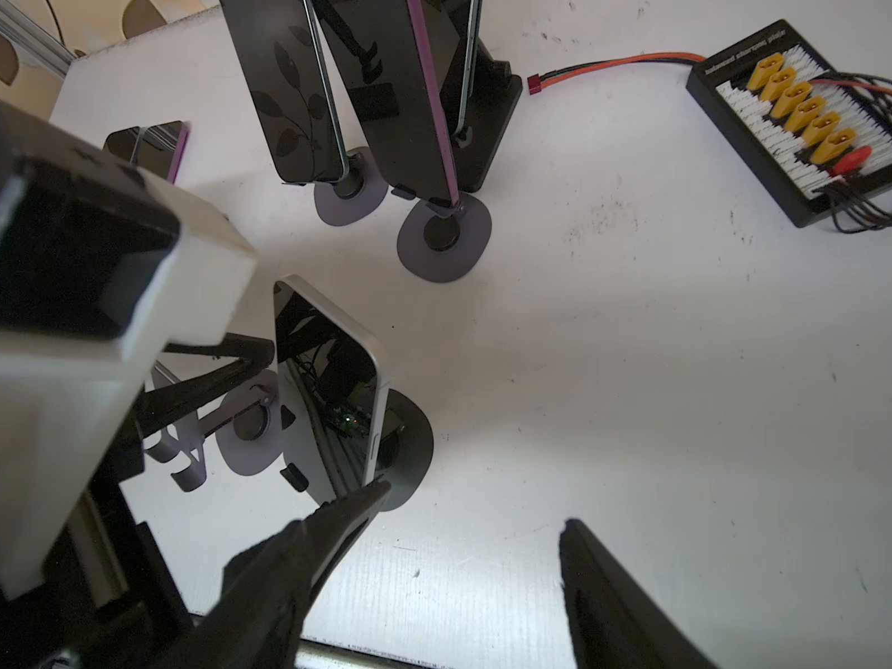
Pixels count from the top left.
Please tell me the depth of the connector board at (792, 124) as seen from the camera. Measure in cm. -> I'd say 25.4 centimeters.
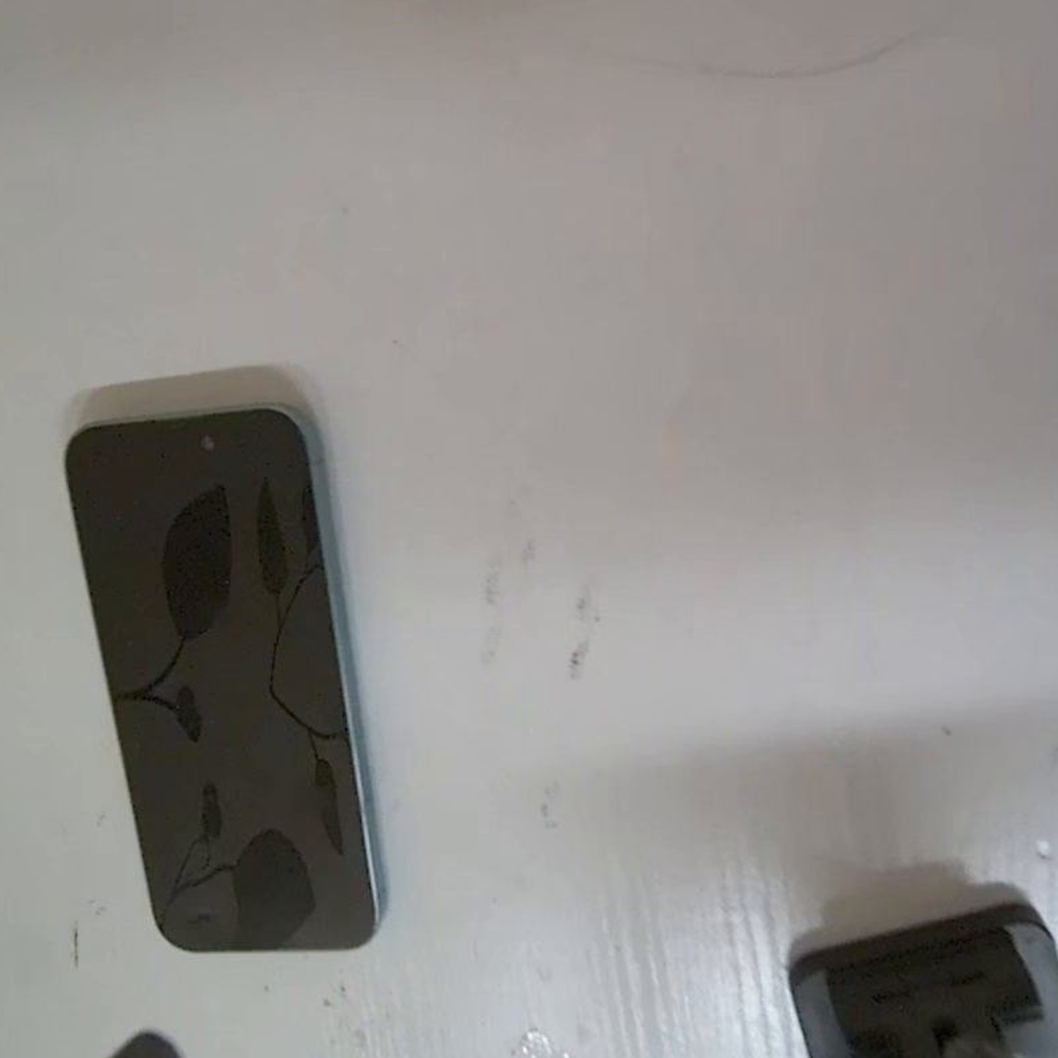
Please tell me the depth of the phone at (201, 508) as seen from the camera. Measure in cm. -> I'd say 24.3 centimeters.
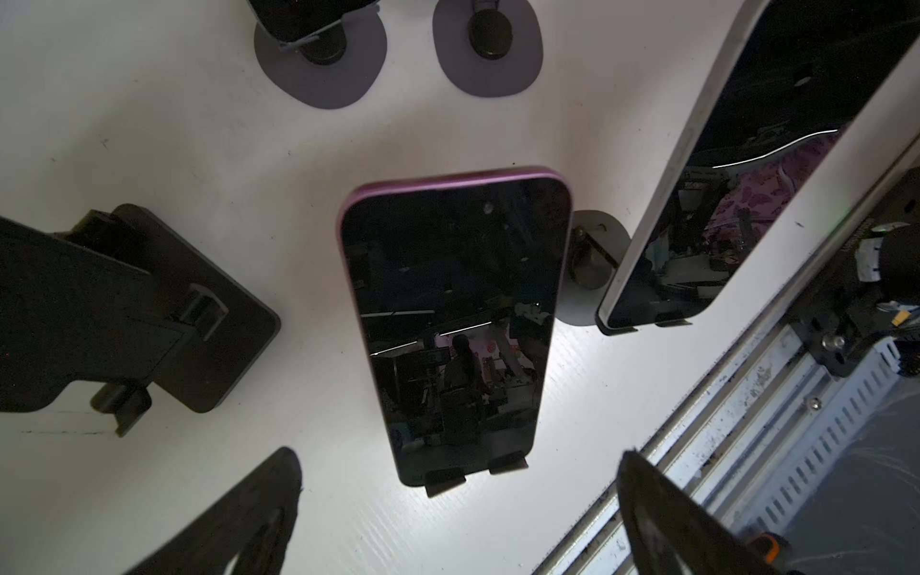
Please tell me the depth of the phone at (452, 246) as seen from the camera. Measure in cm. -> I'd say 9.8 centimeters.
